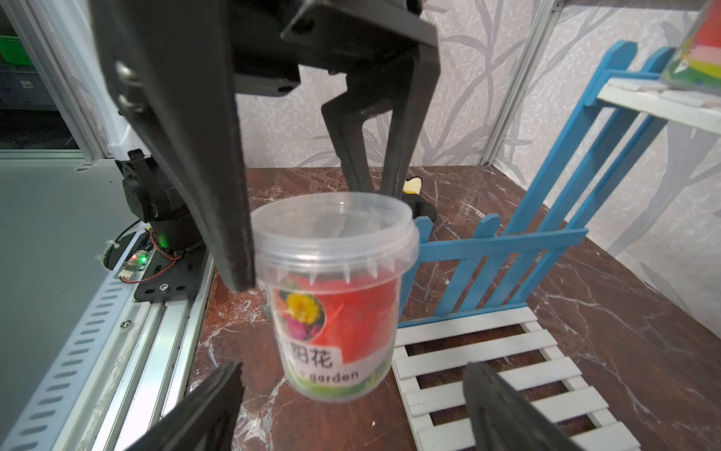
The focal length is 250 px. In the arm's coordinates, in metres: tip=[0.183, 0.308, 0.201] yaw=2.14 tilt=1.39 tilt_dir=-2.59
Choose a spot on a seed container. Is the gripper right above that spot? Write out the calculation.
Seed container: at (335, 297)
Where the gripper would land: (354, 371)
Error right in the picture: about -0.008 m
Error up in the picture: about 0.005 m
Picture right, in the arm's axes = (cos(yaw), sin(yaw)) = (cos(2.14), sin(2.14)) = (-0.539, 0.842)
Picture up, in the arm's axes = (-sin(yaw), cos(yaw)) = (-0.842, -0.539)
Move = error right * picture right + error up * picture up = -0.008 * (-0.539, 0.842) + 0.005 * (-0.842, -0.539) = (0.000, -0.009) m
Target = tip + move = (0.183, 0.308) + (0.000, -0.009) = (0.183, 0.299) m
Length of the move = sqrt(0.000^2 + (-0.009)^2) = 0.009 m
Lined up (within 0.02 m)? 0.009 < 0.02, so yes
